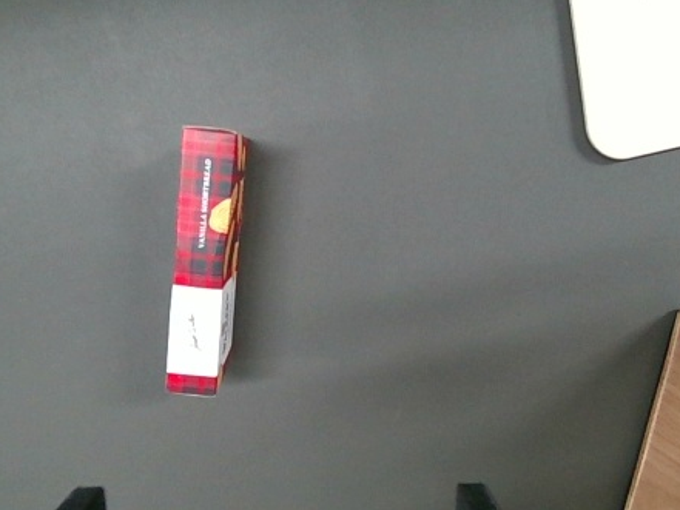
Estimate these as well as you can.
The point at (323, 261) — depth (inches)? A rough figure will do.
22 in
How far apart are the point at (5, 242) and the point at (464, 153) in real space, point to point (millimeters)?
433 mm
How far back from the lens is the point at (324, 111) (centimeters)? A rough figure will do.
55 cm
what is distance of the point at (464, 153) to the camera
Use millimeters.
560 mm
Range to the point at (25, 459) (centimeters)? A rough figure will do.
57 cm
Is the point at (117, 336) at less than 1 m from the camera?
yes
